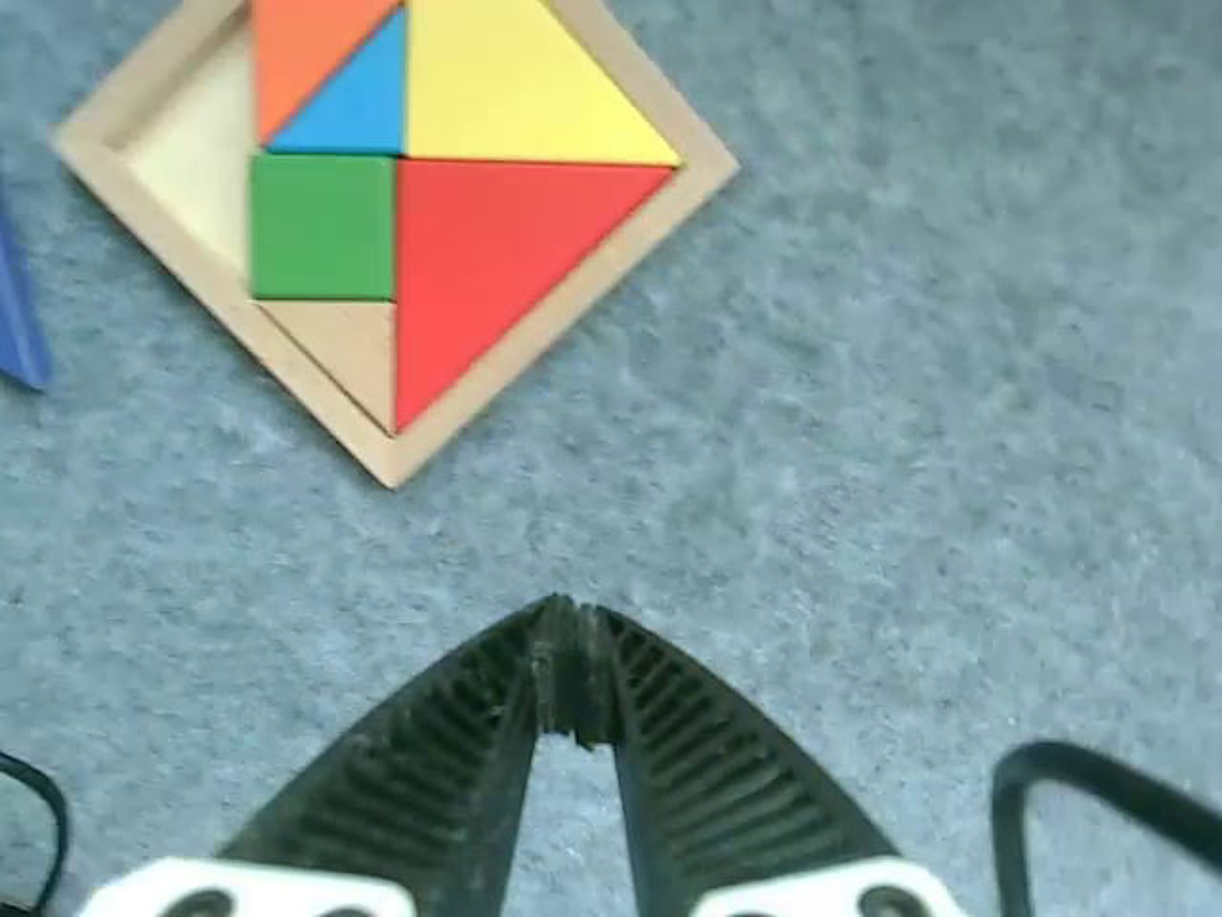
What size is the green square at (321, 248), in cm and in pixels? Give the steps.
Real size ≈ 3.4 cm
Edge pixels: (320, 299), (323, 156)
Size in the image = √((323 - 320)² + (299 - 156)²) = 143 px
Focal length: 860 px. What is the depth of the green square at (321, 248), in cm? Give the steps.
Distance from the camera = focal length · real size / size in the image = 860 · 3.4 / 143 = 20.4 cm
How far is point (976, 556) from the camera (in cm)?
23.8
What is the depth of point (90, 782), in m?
0.238
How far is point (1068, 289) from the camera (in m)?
0.228
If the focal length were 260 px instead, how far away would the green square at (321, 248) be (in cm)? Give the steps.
Distance from the camera = focal length · real size / size in the image = 260 · 3.4 / 143 = 6.2 cm
